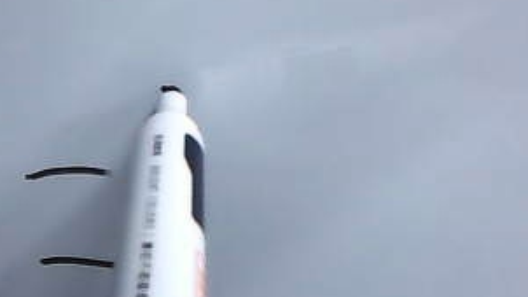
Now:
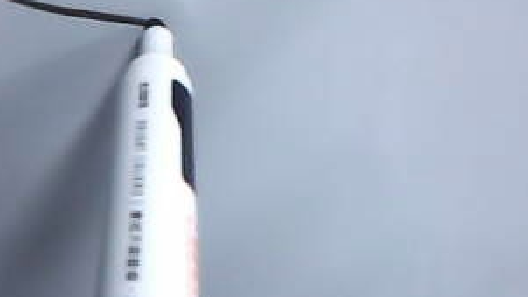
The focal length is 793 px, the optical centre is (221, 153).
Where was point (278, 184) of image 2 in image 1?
out of view
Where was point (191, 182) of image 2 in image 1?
moved
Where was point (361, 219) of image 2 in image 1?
out of view
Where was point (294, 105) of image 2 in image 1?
out of view
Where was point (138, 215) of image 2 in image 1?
moved
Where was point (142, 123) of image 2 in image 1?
moved
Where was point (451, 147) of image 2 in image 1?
out of view
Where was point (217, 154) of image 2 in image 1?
out of view
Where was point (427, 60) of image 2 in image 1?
out of view
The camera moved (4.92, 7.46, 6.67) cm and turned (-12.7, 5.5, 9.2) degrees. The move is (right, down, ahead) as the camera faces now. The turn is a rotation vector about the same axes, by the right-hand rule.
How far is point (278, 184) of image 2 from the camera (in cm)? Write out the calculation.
Match in image 1: out of view, so can't triangulate
Depth ≈ 19.3 cm
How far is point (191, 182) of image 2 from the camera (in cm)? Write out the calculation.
Match in image 1: it moved, so can't triangulate
Depth ≈ 13.7 cm
